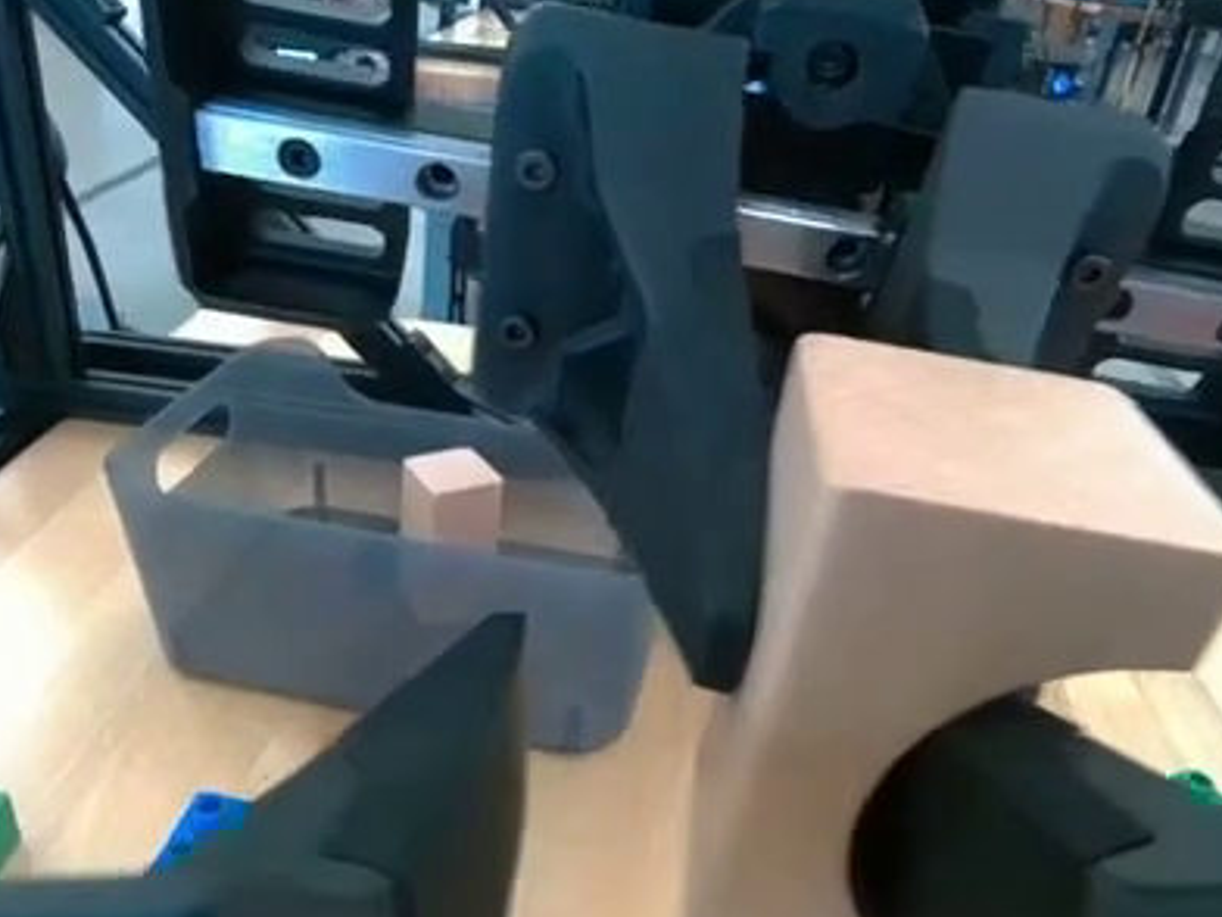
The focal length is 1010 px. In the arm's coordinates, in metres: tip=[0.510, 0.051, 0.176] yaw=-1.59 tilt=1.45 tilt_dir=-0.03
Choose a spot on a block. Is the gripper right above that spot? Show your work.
Block: pixel (967, 591)
Where the gripper would land: (688, 656)
Gap right in the image ≈ 0.015 m
Gap up in the image ≈ -0.025 m, ignoring height (the point only appears above the landing spot because of the viewpoint)
Image right, in the arm's axes = (cos(yaw), sin(yaw)) = (cos(-1.59), sin(-1.59)) = (-0.019, -1.000)
Image up, in the arm's axes = (-sin(yaw), cos(yaw)) = (1.000, -0.019)
Move = gap right × image right + gap up × image up = 0.015 × (-0.019, -1.000) + (-0.025) × (1.000, -0.019) = (-0.025, -0.015) m
New position = tip + move = (0.510, 0.051) + (-0.025, -0.015) = (0.485, 0.036) m
Distance to move = √((-0.025)² + (-0.015)²) = 0.029 m
Lined up (within 0.02 m)? 0.029 ≥ 0.02, so no
